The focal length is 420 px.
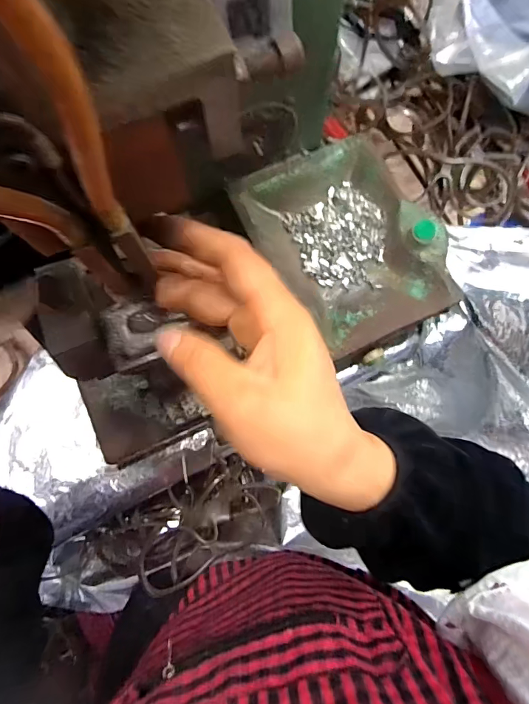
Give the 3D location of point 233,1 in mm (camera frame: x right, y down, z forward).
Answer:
(-17, -194, 233)

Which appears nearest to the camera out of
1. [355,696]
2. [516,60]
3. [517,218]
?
[355,696]

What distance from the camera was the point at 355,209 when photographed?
0.419 meters

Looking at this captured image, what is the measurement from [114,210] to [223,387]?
8.1 centimetres

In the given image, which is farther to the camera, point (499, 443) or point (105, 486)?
point (499, 443)

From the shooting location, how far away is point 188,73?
128 millimetres

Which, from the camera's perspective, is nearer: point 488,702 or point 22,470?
point 488,702

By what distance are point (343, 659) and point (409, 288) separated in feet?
0.996

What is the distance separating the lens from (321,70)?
335mm

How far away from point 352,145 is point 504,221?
21.5 centimetres

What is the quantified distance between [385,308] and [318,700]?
0.970 feet

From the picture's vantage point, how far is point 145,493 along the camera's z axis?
437 millimetres

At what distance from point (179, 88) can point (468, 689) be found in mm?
320

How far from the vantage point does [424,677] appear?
23.0 cm

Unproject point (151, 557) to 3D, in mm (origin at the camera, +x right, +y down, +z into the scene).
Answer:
(-132, 241, 494)

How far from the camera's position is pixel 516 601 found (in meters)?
0.247

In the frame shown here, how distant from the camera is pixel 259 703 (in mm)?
233

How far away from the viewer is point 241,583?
1.210 feet

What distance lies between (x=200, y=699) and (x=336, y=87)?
22.91 inches

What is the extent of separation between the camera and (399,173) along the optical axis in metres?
0.532

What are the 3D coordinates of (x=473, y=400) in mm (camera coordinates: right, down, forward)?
(261, 61, 529)

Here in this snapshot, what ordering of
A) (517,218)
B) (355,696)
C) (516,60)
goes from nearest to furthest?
1. (355,696)
2. (516,60)
3. (517,218)
